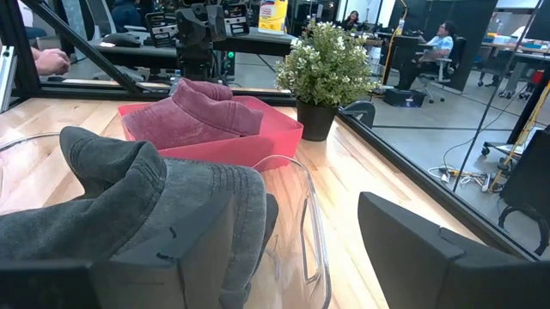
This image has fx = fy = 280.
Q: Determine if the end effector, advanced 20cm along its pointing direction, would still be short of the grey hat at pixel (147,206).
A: No
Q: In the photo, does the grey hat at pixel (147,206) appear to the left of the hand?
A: Yes
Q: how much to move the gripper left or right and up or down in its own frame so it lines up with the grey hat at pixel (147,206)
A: Left: 9.3cm and down: 3.8cm
